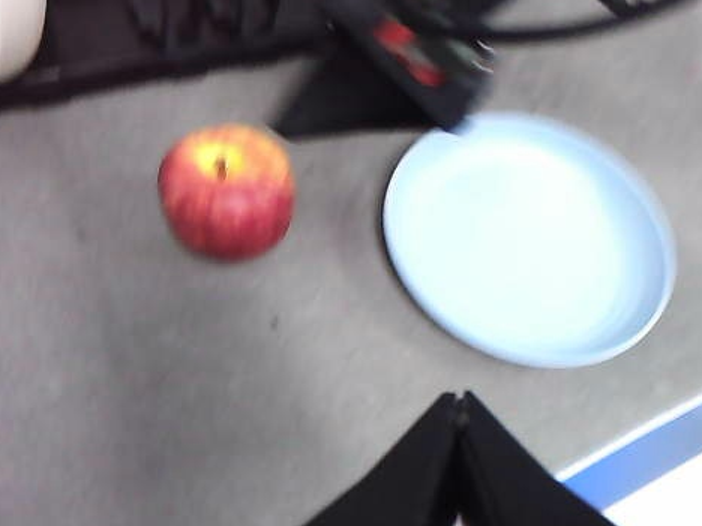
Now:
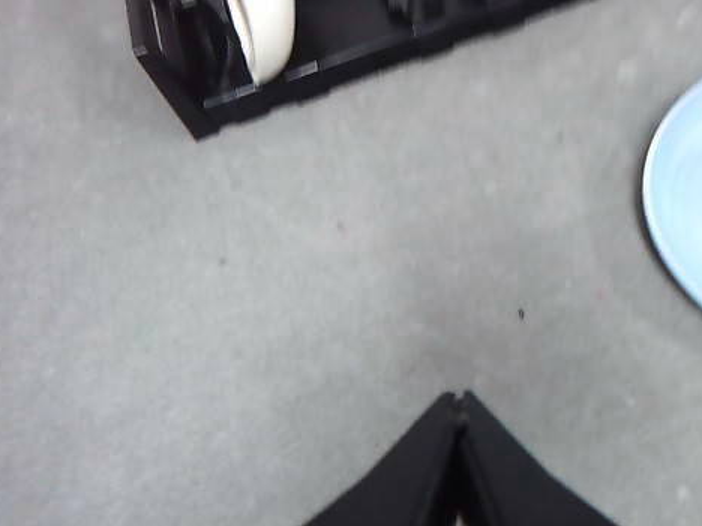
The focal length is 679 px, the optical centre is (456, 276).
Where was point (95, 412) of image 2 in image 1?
out of view
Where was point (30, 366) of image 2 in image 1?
out of view
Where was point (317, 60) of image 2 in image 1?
[59, 67]
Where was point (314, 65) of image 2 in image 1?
[55, 72]
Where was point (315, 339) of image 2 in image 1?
[52, 350]
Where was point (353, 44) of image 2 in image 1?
[98, 57]
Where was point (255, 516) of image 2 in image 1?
out of view
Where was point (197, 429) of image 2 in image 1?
out of view
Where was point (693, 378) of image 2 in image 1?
[423, 374]
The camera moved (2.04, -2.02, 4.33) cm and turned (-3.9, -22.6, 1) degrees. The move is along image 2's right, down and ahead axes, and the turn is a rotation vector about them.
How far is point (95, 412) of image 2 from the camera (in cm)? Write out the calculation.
Match in image 1: out of view, so can't triangulate
Depth by eye ≈ 37.5 cm
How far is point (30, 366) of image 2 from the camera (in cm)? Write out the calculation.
Match in image 1: out of view, so can't triangulate
Depth by eye ≈ 39.3 cm
